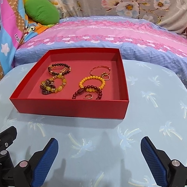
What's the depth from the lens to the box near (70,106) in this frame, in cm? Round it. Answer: 21 cm
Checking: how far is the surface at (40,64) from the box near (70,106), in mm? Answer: 211 mm
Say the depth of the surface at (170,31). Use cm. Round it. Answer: 88 cm
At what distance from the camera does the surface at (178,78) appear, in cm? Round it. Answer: 33 cm
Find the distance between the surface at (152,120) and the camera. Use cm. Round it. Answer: 21 cm
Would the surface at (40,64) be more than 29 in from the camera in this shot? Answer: no
